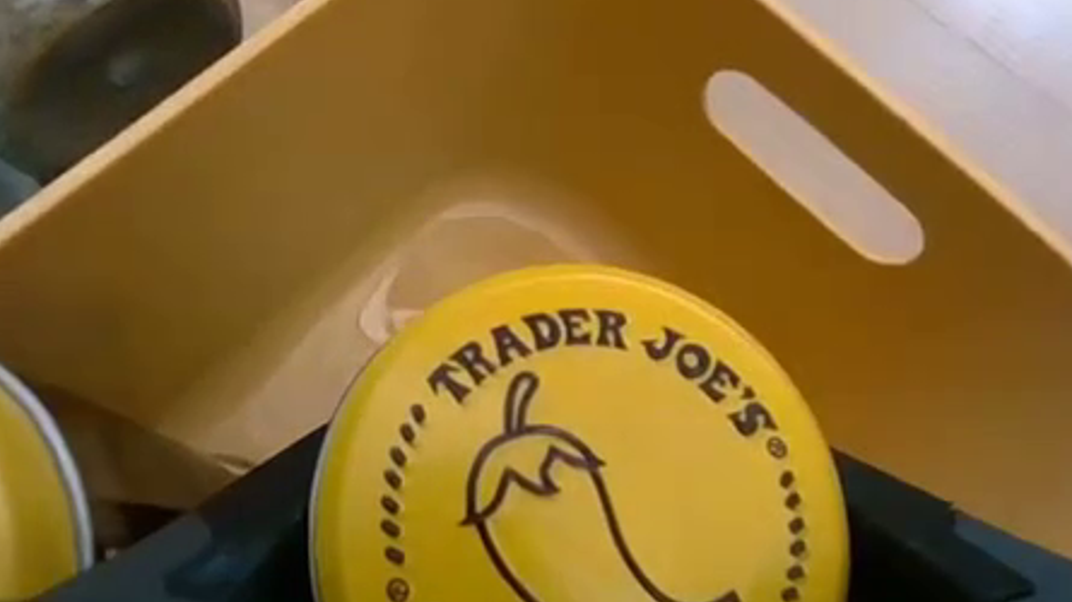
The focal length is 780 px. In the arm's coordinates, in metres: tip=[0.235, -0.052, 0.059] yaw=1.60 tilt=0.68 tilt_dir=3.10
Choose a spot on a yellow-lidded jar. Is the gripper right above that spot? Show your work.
Yellow-lidded jar: pixel (579, 514)
Going straight down, the gripper lands at: (554, 453)
Gap right in the image ≈ -0.004 m
Gap up in the image ≈ -0.011 m
Image right, in the arm's axes = (cos(yaw), sin(yaw)) = (cos(1.60), sin(1.60)) = (-0.029, 1.000)
Image up, in the arm's axes = (-sin(yaw), cos(yaw)) = (-1.000, -0.029)
Move = gap right × image right + gap up × image up = -0.004 × (-0.029, 1.000) + (-0.011) × (-1.000, -0.029) = (0.011, -0.004) m
Target = tip + move = (0.235, -0.052) + (0.011, -0.004) = (0.246, -0.056) m
Length of the move = √(0.011² + (-0.004)²) = 0.012 m
Lined up (within 0.02 m)? 0.012 < 0.02, so yes
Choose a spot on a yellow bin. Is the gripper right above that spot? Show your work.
Yellow bin: pixel (844, 294)
Going straight down, the gripper lands at: (554, 453)
Gap right in the image ≈ 0.057 m
Gap up in the image ≈ 0.033 m
Image right, in the arm's axes = (cos(yaw), sin(yaw)) = (cos(1.60), sin(1.60)) = (-0.029, 1.000)
Image up, in the arm's axes = (-sin(yaw), cos(yaw)) = (-1.000, -0.029)
Move = gap right × image right + gap up × image up = 0.057 × (-0.029, 1.000) + 0.033 × (-1.000, -0.029) = (-0.035, 0.056) m
Target = tip + move = (0.235, -0.052) + (-0.035, 0.056) = (0.200, 0.004) m
Length of the move = √((-0.035)² + 0.056²) = 0.066 m
Lined up (within 0.02 m)? 0.066 ≥ 0.02, so no
